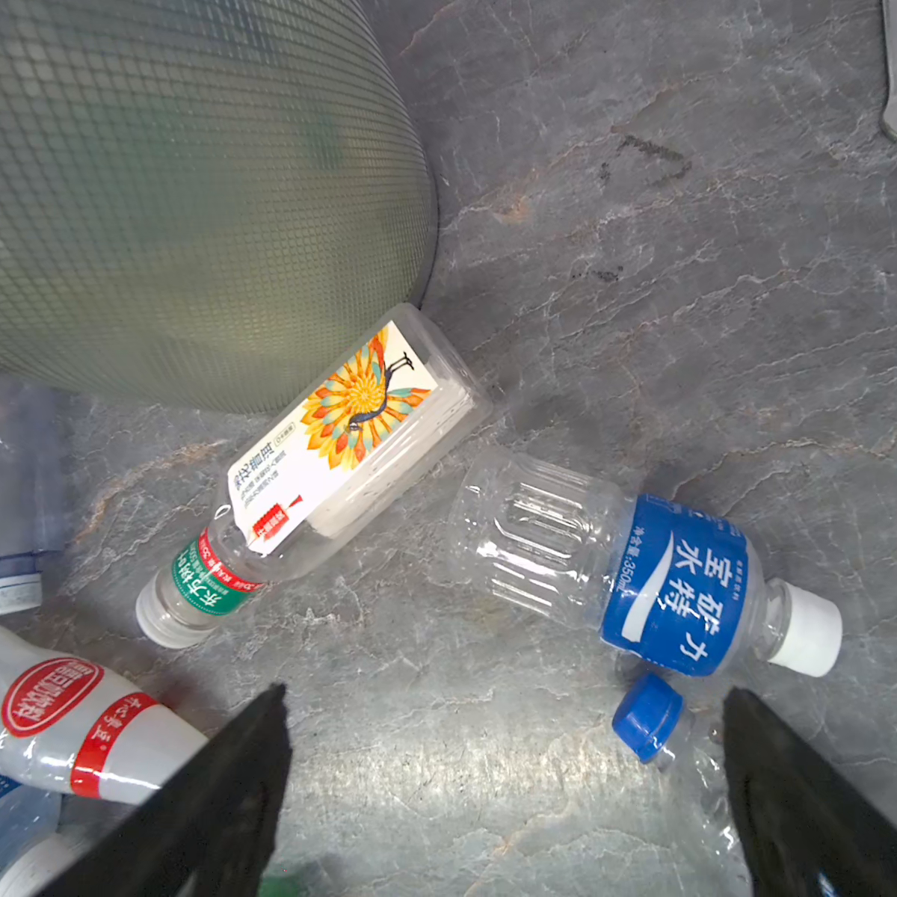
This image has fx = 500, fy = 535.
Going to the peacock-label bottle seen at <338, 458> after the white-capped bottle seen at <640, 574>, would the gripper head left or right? left
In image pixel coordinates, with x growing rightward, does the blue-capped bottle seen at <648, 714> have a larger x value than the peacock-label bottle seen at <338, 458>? yes
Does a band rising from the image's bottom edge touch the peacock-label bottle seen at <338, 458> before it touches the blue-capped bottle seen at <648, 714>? no
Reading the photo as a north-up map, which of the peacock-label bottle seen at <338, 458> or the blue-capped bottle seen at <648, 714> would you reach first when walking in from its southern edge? the blue-capped bottle
